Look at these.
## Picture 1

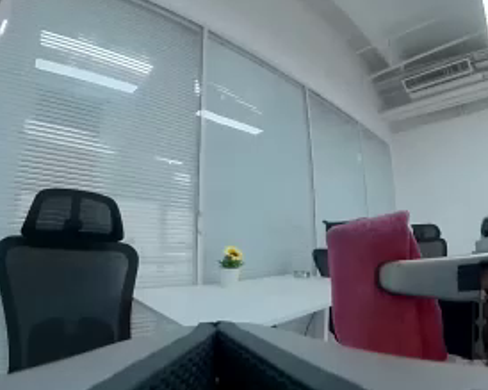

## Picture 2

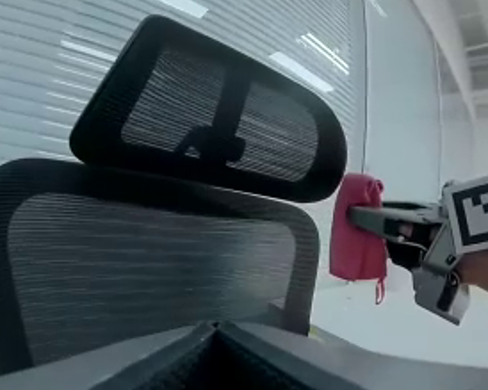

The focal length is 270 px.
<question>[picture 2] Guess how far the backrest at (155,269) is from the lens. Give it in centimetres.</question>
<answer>32 cm</answer>
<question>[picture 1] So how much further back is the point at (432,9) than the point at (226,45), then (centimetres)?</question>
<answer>78 cm</answer>
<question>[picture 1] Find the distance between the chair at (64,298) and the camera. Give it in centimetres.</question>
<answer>79 cm</answer>
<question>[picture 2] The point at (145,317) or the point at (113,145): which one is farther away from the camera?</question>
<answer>The point at (145,317)</answer>
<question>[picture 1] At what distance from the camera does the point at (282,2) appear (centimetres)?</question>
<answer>228 cm</answer>
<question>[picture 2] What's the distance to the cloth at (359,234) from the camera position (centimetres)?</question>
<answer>34 cm</answer>
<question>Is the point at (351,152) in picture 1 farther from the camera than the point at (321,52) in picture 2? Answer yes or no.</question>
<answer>Yes</answer>
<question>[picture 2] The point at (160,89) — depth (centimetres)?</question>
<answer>24 cm</answer>
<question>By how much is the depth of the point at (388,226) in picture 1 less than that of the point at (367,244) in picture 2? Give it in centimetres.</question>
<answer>13 cm</answer>
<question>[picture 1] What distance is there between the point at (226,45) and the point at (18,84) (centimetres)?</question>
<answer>131 cm</answer>
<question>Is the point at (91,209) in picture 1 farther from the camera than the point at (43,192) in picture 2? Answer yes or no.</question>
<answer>Yes</answer>
